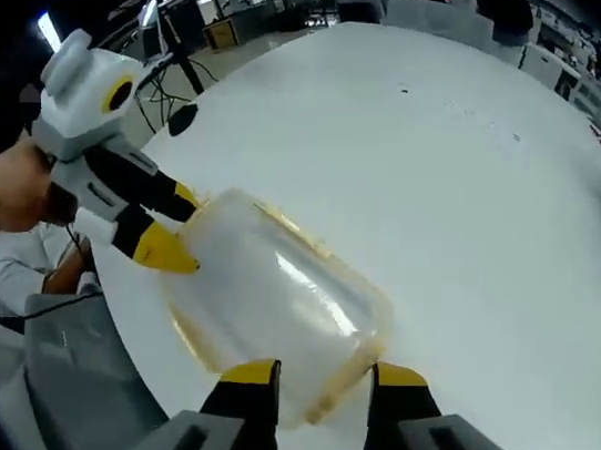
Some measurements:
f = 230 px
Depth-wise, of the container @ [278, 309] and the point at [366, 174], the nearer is the container @ [278, 309].
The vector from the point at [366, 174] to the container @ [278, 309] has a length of 178 millimetres.
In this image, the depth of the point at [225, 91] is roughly 491 millimetres.
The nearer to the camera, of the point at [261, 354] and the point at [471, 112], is the point at [261, 354].
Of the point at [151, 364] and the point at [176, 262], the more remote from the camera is the point at [151, 364].
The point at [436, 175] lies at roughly 240 millimetres from the camera.
